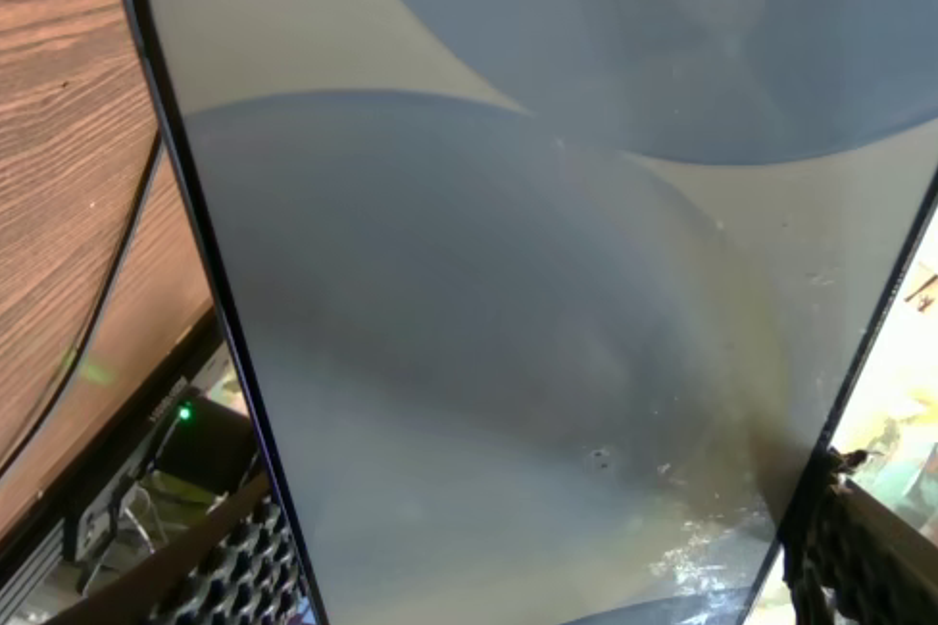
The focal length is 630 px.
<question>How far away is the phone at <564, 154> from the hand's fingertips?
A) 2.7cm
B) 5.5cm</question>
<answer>B)</answer>
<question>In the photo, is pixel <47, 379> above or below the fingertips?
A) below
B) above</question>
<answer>B)</answer>
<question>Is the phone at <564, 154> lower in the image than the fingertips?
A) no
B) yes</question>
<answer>A)</answer>
